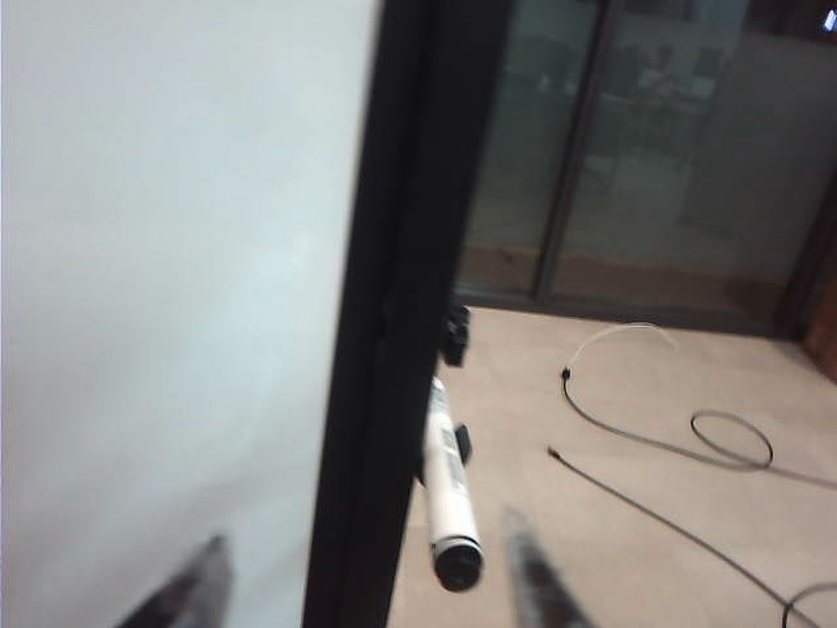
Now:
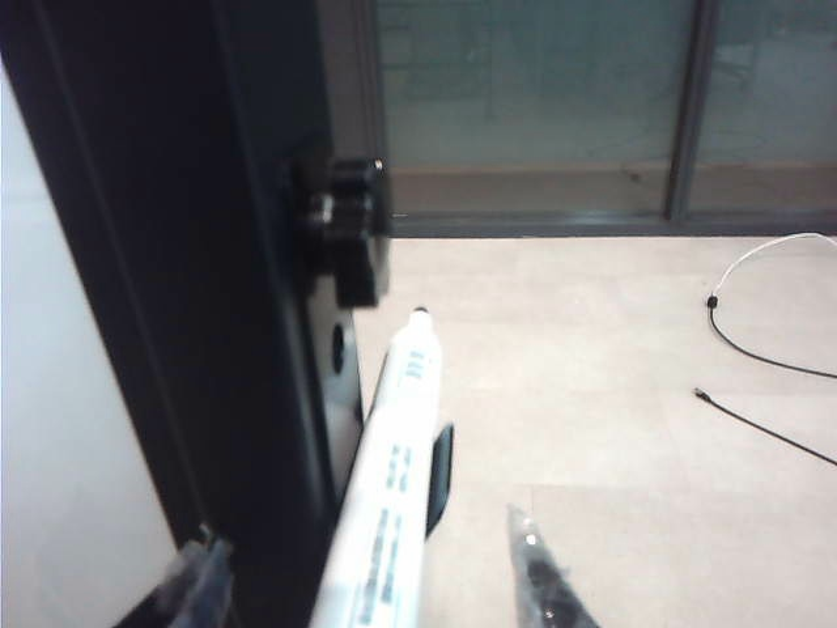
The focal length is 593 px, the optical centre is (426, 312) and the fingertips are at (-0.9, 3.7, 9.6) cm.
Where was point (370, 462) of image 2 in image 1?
[436, 434]
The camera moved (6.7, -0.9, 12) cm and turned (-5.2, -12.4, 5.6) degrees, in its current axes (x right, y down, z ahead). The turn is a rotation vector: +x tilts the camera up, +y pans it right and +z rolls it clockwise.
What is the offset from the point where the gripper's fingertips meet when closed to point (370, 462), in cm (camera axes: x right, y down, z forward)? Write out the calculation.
Same point in image 1: (436, 434)
Lens distortion: small
Without the rotation = (436, 434) rotated by (5.2, 12.4, -5.6) degrees = (575, 373)
Parallax in x = 575 - 370 = 205 px
Pixels from centre = 575 - 426 = 149 px
Depth = (focal length * move right - pixels from centre * move ahead) / parallax = (593 * 6.7 - 149 * 12) / 205 = (3973.1 - 1788) / 205 = 2185.1 / 205 = 10.7 cm
Right of the camera = (x - centre x) * depth / focal length = (370 - 426) * 10.7 / 593 = -1.0 cm
Down from the camera = (y - centre y) * depth / focal length = (462 - 312) * 10.7 / 593 = 2.7 cm
Offset = (right, down, depth) - fingertips = (-1.0, 2.7, 10.7) - (-0.9, 3.7, 9.6) = (-0.1, -1.0, 1.1) cm
Between the fingers? maybe
